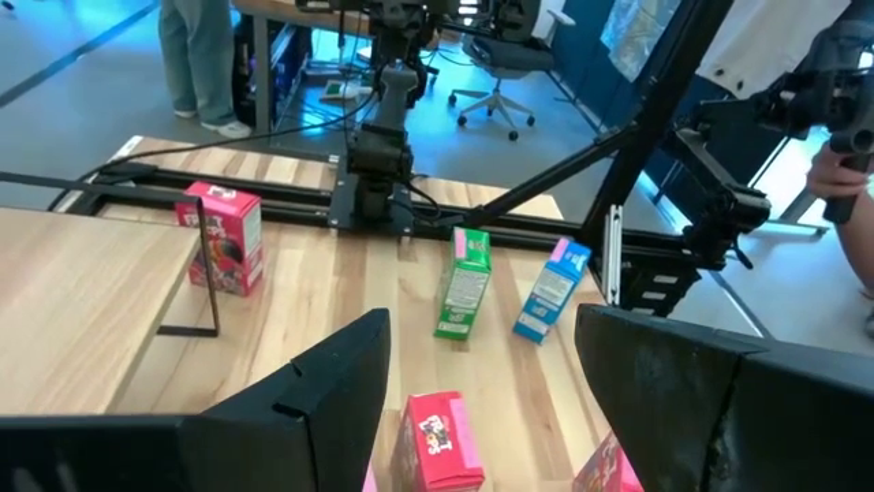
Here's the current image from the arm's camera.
Q: How wide should I open the fingers to get around the green cereal box @ (466, 278)? Report lengths in inches.
A: ~2.0 in
Q: How wide must the gripper open to fit around the blue box @ (563, 272)? Report lengths in inches.
A: ~1.7 in
Q: What would a ruler say the green cereal box @ (466, 278) is, lengthwise? Report lengths in inches.
A: ~5.5 in
Q: Actual length of the blue box @ (563, 272), please. Report lengths in inches.
A: ~5.4 in
